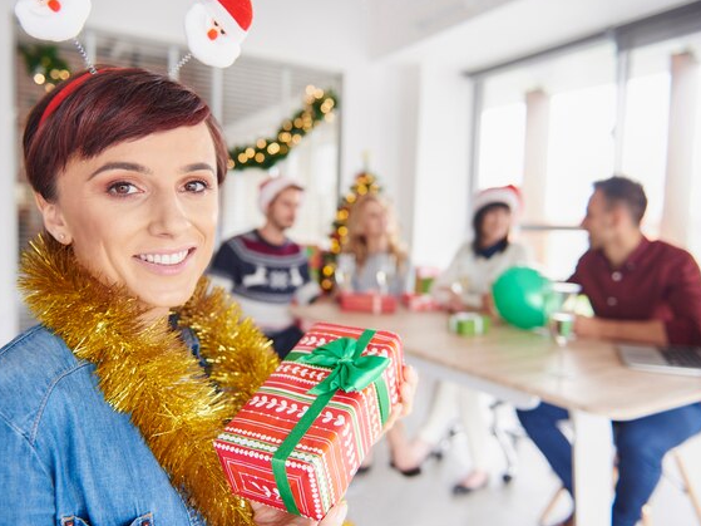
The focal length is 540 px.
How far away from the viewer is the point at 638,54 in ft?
14.5

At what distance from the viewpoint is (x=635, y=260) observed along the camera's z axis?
224 cm

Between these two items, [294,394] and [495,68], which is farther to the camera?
[495,68]

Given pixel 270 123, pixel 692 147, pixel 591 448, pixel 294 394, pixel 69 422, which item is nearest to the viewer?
pixel 69 422

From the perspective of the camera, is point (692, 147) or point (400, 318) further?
point (692, 147)

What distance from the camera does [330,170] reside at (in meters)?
5.71

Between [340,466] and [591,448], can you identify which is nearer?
[340,466]

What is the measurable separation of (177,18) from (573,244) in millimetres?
4170

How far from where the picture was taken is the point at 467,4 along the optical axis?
4.45m

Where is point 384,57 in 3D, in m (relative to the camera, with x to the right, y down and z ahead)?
(0.34, -2.10, 5.56)

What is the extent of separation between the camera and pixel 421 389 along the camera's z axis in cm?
299

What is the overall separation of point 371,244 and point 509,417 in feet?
4.90

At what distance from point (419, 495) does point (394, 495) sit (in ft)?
0.38

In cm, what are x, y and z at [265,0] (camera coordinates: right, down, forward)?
(-77, -235, 488)

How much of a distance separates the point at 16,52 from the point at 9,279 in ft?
5.72

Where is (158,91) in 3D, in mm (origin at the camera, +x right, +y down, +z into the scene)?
(-256, -229, 722)

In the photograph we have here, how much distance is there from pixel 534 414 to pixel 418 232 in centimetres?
386

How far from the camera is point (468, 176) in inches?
243

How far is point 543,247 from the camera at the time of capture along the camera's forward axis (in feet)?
20.0

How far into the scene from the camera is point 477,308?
2.76m

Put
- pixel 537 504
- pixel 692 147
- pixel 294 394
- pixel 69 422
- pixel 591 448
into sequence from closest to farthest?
pixel 69 422, pixel 294 394, pixel 591 448, pixel 537 504, pixel 692 147

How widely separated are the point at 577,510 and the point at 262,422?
3.88 ft

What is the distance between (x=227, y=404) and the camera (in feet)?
2.81
